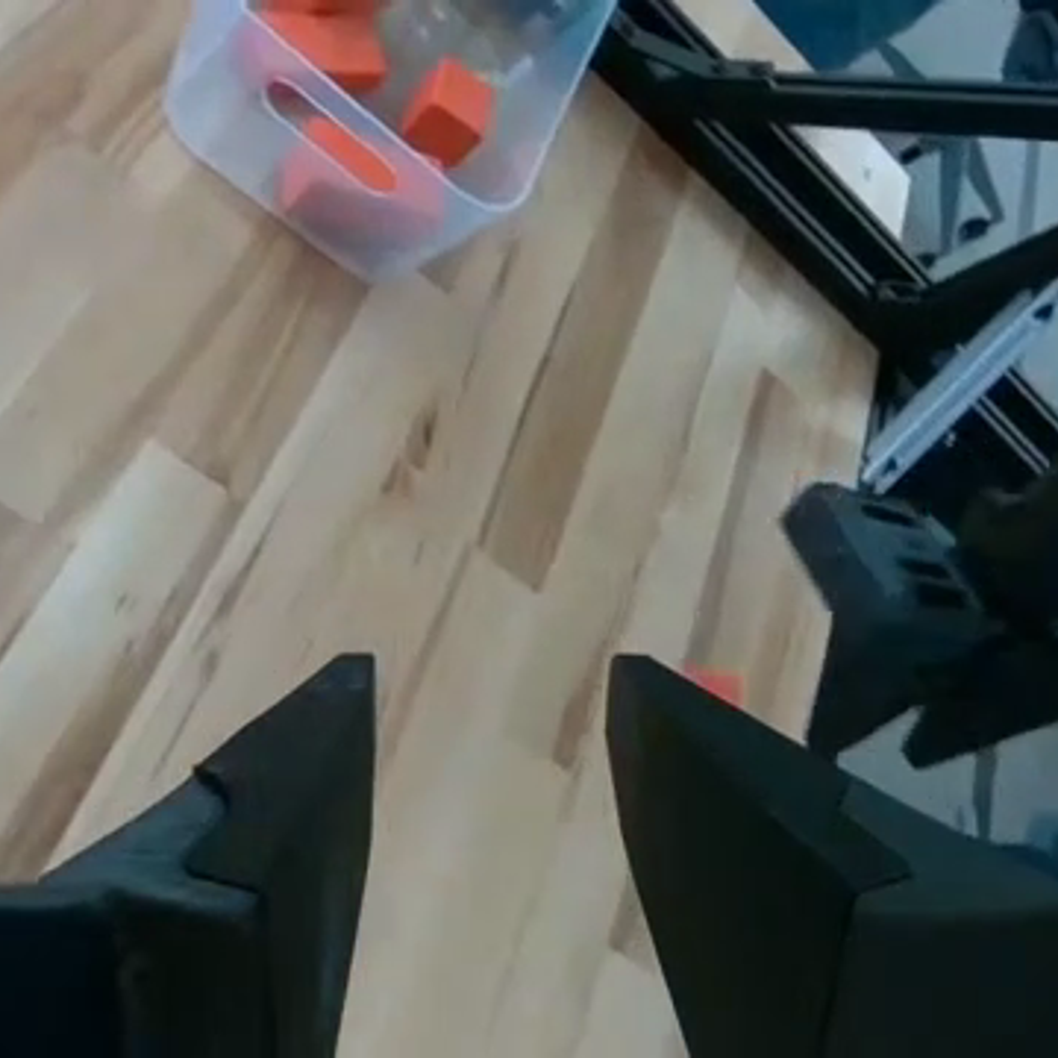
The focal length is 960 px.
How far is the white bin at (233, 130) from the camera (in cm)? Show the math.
Real span ≈ 14.9 cm
Edge pixels: (180, 139), (551, 139)
Span in the image = 551 - 180 = 371 px
Depth = focal length × real span / span in the image = 960 × 14.9 / 371 = 38.6 cm
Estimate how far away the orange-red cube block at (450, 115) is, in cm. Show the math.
Real span ≈ 3.7 cm
Edge pixels: (416, 92), (484, 137)
Span in the image = √((484 - 416)² + (137 - 92)²) = 82 px
Depth = focal length × real span / span in the image = 960 × 3.7 / 82 = 43.3 cm
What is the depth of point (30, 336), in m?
0.330
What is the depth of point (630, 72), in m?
0.531
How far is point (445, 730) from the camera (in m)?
0.380
